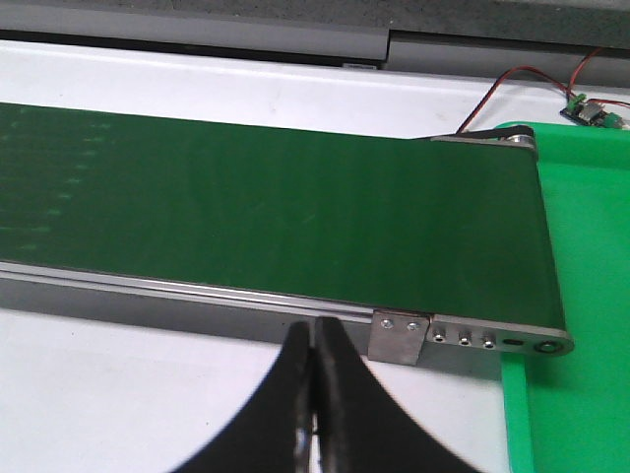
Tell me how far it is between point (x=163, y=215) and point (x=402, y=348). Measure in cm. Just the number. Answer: 18.1
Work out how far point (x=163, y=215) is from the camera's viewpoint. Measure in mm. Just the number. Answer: 330
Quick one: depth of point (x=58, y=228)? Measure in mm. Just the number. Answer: 324
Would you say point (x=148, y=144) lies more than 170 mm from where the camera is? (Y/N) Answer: Y
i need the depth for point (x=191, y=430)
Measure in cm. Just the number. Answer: 31.1
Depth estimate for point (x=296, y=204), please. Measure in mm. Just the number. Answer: 335
